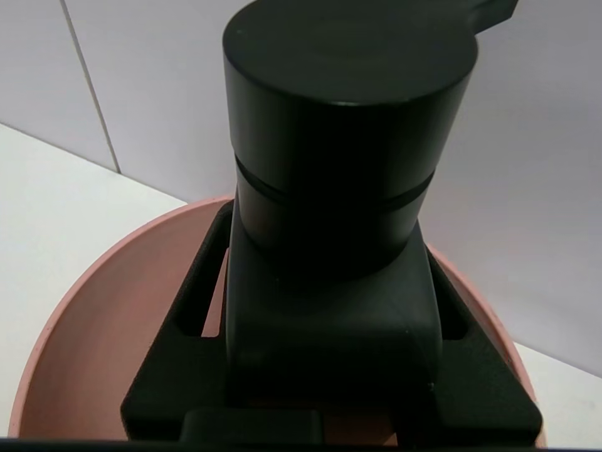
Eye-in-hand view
distance from camera to the black pump bottle seen at x=333, y=301 - 7 centimetres
farther from lens, point x=490, y=371 or the pink bowl seen at x=116, y=351 - The pink bowl seen at x=116, y=351
point x=17, y=260 distance to camera - 22 centimetres
